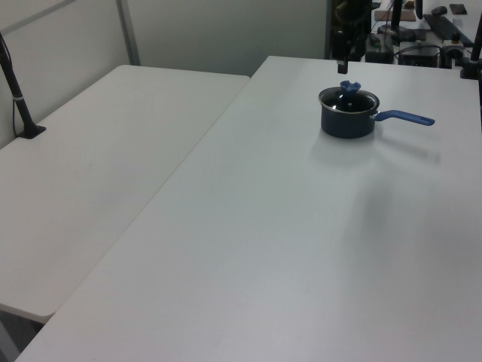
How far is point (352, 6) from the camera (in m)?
0.94
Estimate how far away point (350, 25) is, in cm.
97.0
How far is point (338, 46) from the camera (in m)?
0.97
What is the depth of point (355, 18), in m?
0.96
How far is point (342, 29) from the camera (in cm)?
97.9
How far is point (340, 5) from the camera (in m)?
0.96
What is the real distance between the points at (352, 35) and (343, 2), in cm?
7.5
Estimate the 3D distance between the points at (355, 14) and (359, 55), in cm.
15.1
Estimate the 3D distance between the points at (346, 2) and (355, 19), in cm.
3.8
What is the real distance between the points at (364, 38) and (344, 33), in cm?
11.6
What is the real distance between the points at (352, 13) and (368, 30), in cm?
12.6
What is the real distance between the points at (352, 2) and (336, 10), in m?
0.05
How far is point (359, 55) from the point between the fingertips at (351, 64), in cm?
4.4
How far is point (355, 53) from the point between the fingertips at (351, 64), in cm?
4.5
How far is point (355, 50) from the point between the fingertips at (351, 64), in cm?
4.6
